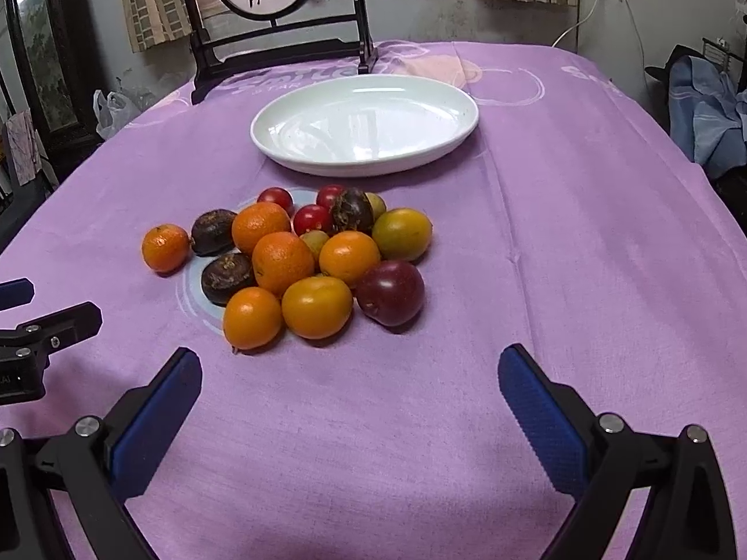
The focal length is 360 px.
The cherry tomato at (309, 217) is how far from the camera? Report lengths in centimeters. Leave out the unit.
26.3

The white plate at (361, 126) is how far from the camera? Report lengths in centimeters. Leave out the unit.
40.3

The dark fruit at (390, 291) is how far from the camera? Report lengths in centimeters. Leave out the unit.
19.4

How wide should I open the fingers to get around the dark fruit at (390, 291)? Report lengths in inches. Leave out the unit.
1.5

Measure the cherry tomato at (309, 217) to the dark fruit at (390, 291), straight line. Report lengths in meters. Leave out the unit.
0.098

